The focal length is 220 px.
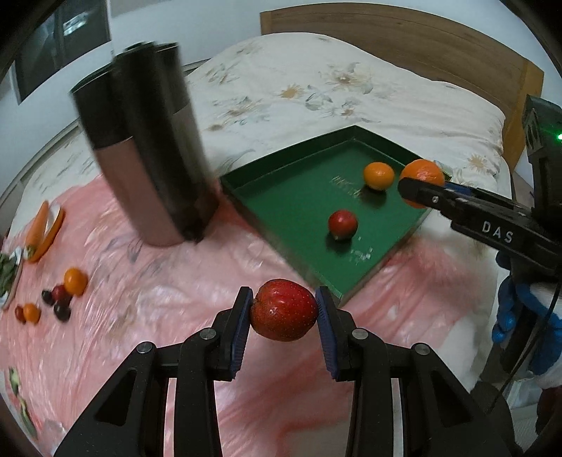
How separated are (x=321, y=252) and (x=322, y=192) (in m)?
0.102

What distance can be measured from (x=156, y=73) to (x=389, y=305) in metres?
0.261

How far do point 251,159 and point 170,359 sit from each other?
33.1 centimetres

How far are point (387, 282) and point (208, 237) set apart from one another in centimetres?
21.0

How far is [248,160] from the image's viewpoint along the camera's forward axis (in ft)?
1.120

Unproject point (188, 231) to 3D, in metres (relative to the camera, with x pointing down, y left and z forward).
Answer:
(-0.007, 0.116, 0.250)

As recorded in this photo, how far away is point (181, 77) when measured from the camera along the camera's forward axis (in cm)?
15.9

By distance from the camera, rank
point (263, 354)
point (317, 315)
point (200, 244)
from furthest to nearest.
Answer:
point (200, 244)
point (263, 354)
point (317, 315)

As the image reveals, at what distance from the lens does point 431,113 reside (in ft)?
1.376

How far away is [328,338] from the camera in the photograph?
0.082 metres

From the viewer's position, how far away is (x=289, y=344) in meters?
0.158

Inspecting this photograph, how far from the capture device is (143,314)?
18.3 centimetres

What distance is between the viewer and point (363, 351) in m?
0.067

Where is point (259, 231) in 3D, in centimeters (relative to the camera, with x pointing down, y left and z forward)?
(-0.6, 2.5, 23.9)

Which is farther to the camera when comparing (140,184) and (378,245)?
(378,245)

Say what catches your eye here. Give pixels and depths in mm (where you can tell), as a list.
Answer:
- tall dark bin [148, 148]: 123 mm
- small red fruit [342, 224]: 215 mm
- red apple [283, 309]: 97 mm
- carrot [37, 227]
- pink sheet [141, 281]: 210 mm

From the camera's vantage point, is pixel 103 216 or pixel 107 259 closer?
pixel 107 259

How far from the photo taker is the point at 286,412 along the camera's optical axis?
0.400ft
